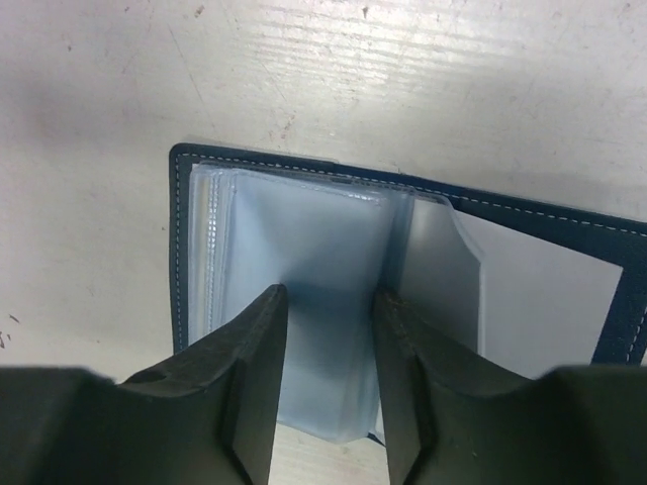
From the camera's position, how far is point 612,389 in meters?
0.03

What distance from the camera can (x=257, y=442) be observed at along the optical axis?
0.08m

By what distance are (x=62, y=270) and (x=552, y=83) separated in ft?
0.65

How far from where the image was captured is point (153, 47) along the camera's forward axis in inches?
5.93

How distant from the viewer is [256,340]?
95 millimetres

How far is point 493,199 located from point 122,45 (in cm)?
13.6

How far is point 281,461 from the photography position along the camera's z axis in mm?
192

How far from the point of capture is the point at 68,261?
0.613 ft

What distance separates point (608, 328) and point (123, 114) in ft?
0.60

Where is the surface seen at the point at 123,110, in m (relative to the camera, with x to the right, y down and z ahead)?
(-0.072, -0.048, 0.160)

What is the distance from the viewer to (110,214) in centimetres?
17.5

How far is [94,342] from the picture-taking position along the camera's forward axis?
0.645 feet

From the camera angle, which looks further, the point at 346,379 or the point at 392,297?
the point at 346,379

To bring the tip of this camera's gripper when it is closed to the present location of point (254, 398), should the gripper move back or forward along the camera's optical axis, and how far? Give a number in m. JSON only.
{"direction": "back", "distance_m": 0.072}

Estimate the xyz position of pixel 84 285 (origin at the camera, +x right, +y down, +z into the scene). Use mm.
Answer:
(-101, 18, 189)

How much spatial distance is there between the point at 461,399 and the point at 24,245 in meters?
0.20

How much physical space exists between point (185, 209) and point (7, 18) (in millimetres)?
93

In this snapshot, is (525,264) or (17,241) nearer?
(525,264)

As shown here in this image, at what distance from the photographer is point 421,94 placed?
5.30 inches

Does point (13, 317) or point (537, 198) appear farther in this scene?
point (13, 317)

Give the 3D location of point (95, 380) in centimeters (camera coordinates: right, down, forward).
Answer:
(-1.8, 1.1, 3.5)

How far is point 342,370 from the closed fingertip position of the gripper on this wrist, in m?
0.03

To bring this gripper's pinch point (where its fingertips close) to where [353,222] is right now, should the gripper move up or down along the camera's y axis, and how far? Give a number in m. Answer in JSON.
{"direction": "up", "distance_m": 0.024}

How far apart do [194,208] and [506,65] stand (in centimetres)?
11.4

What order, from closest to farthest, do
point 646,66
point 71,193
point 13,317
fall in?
point 646,66, point 71,193, point 13,317

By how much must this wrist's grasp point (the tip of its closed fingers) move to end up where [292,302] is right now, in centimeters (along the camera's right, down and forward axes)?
(-1.2, 0.2, 0.1)

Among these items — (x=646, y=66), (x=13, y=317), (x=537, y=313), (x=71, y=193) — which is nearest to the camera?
(x=646, y=66)
